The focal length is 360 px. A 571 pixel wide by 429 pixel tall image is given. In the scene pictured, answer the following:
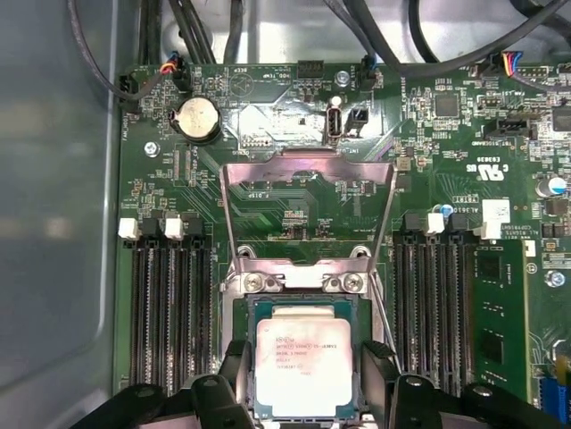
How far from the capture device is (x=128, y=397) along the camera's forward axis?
102mm

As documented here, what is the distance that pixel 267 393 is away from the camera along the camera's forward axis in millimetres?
158

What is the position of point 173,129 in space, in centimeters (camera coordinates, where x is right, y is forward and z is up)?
(-5.5, 17.6, 4.4)

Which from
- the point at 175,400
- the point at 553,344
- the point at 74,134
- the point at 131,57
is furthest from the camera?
the point at 131,57

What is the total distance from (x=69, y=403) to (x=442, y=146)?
0.200 meters

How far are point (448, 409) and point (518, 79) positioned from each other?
0.160m

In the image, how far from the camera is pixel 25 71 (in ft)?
0.379

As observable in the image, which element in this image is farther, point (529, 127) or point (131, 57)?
point (131, 57)

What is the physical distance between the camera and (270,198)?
0.173 meters

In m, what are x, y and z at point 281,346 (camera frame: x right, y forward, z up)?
(-0.001, 0.159, -0.057)

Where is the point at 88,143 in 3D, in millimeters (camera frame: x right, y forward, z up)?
(-85, 153, 33)

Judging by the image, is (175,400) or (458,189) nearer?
(175,400)

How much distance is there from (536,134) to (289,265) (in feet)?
0.449

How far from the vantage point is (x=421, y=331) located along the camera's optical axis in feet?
0.541

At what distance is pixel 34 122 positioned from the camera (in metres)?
0.120

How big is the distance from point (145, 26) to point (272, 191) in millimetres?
120

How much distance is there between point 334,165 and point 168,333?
0.371ft

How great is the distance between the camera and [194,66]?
7.04 inches

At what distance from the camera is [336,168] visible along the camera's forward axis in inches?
6.80

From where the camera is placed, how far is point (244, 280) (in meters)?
0.165

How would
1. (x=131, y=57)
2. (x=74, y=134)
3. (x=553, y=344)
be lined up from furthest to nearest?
(x=131, y=57) > (x=553, y=344) > (x=74, y=134)

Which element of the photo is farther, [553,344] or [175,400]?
[553,344]

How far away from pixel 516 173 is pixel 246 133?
134 millimetres
